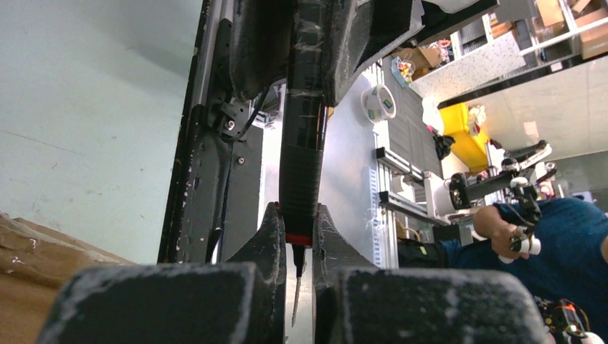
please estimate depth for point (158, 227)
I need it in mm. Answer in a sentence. From the lens, point (158, 227) is about 360 millimeters away.
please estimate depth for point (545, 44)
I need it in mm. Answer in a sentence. From the lens, point (545, 44) is about 3297 millimeters away.
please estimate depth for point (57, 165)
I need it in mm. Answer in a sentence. From the lens, point (57, 165) is about 299 millimeters away.
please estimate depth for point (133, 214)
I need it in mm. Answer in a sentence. From the lens, point (133, 214) is about 343 millimeters away.
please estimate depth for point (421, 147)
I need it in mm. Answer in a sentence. From the lens, point (421, 147) is about 3664 millimeters away.
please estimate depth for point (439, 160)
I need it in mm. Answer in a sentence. From the lens, point (439, 160) is about 4123 millimeters away.
